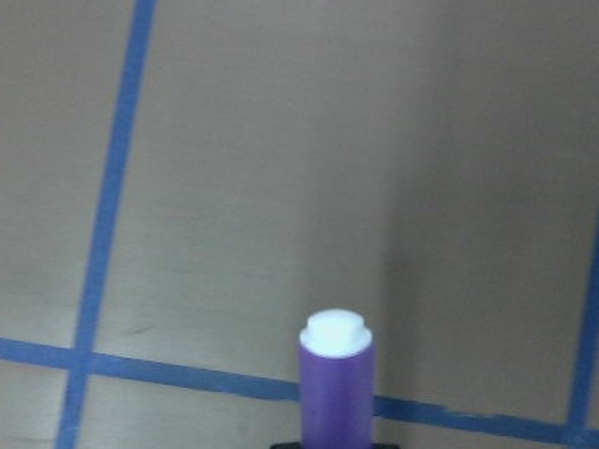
How far off is the spot at pixel (331, 386) from whoever took this picture?
A: 5.4 inches B: 2.7 inches
Answer:
A
depth of the spot at pixel (531, 315)
A: 23.4 inches B: 6.7 inches C: 3.6 inches D: 12.6 inches
Answer:
D
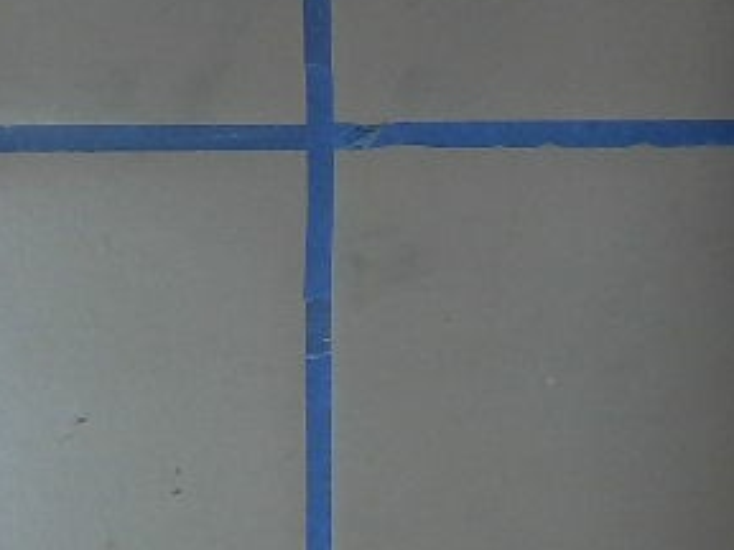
How far off is the spot at pixel (44, 530) from whoever took this picture?
A: 34.7 inches B: 18.3 inches C: 124.9 inches D: 65.8 inches
Answer:
B
depth of the spot at pixel (623, 235)
A: 35.7 inches B: 18.3 inches
Answer:
B
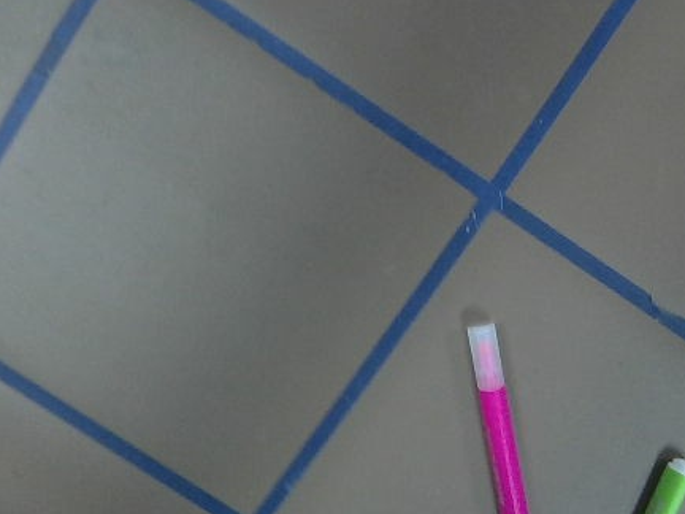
How far off is the spot at pixel (562, 37) from whoever took this picture?
A: 15.3 inches B: 7.2 inches
Answer:
A
depth of the spot at pixel (630, 264)
A: 15.6 inches B: 9.4 inches
Answer:
A
